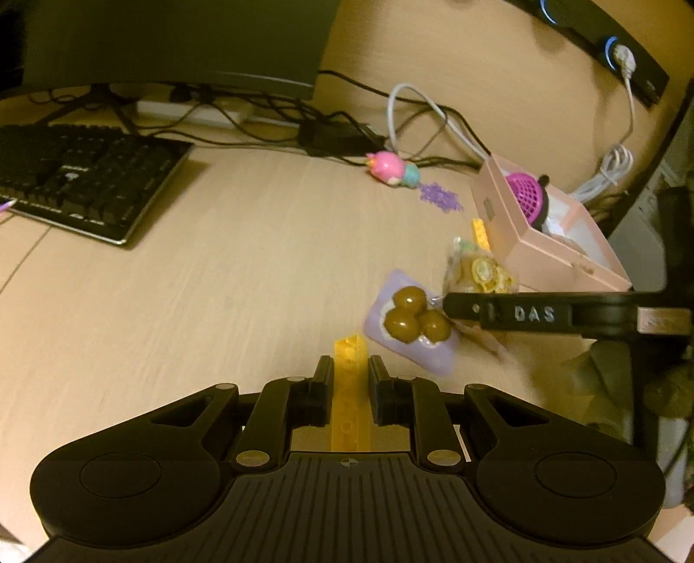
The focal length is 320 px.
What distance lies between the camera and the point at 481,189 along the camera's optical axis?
0.427 meters

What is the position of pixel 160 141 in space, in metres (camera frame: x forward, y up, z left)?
(0.268, 0.142, 0.196)

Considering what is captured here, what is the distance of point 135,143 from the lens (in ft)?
0.847

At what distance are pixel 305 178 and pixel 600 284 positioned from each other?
0.374 meters

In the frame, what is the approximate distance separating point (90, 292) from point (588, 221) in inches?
25.41

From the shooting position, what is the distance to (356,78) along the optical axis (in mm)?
406

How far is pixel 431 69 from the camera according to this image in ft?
1.253

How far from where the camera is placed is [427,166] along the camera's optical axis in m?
0.478

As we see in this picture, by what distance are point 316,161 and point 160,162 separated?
0.667ft

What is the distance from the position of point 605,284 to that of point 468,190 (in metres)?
0.250

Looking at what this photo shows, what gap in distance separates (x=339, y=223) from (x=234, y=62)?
213 mm

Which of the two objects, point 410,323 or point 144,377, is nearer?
point 144,377

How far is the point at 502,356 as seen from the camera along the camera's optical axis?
10.56 inches

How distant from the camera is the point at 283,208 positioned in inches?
12.70

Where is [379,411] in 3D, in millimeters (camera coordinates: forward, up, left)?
(98, -42, -9)

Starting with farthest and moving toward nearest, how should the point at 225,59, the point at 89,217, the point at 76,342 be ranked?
the point at 225,59
the point at 89,217
the point at 76,342

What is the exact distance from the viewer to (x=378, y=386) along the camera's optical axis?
10.4 centimetres

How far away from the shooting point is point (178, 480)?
0.047 m

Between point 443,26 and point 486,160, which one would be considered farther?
point 486,160

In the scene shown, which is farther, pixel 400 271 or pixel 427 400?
pixel 400 271

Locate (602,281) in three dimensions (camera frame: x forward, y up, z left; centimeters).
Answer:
(29.9, -0.2, -29.6)

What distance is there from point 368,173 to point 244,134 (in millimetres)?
183

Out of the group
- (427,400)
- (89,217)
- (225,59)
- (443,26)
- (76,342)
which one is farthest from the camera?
(443,26)
